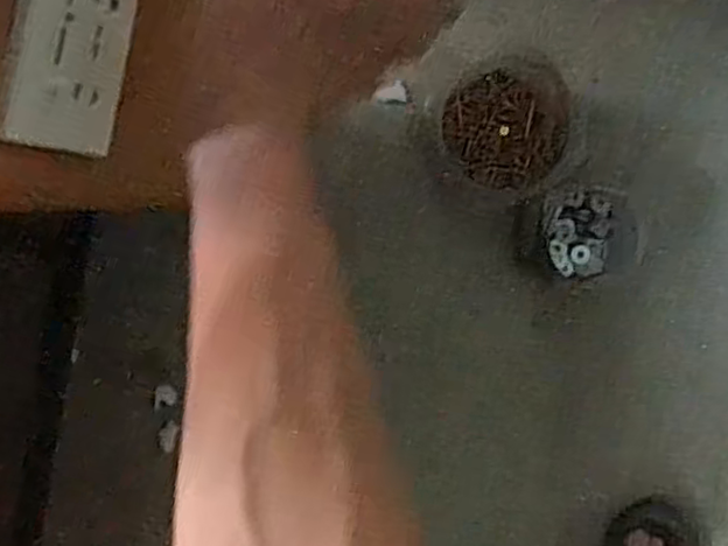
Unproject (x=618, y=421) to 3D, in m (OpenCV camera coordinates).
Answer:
(0.278, 0.162, 0.855)

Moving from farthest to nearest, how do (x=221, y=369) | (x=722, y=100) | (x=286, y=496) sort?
(x=722, y=100)
(x=221, y=369)
(x=286, y=496)

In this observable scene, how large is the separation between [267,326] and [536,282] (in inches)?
23.18

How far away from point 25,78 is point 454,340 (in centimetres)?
57.3

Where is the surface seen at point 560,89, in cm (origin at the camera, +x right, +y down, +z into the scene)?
(18.6, -17.4, 74.5)

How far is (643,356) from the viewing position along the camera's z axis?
0.849 meters

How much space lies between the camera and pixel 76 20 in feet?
0.963

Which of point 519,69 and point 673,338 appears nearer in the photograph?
point 519,69

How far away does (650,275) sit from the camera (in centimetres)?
84.0

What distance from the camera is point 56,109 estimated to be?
29.6cm

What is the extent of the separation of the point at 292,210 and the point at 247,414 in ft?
0.238

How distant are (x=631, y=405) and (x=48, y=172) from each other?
0.706 m

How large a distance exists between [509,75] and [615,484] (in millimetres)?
451

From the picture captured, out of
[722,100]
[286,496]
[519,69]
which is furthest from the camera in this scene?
[722,100]

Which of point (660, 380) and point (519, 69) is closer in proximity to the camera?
point (519, 69)

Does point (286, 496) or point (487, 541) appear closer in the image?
point (286, 496)

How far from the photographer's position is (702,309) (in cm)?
83.9

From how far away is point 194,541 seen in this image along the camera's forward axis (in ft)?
0.774

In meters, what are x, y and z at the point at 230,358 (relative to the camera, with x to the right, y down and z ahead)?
(-0.042, 0.027, 0.249)

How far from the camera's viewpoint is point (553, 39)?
791 mm

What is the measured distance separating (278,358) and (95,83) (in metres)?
0.156

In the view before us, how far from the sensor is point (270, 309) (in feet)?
0.814

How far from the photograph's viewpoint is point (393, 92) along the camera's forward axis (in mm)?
795
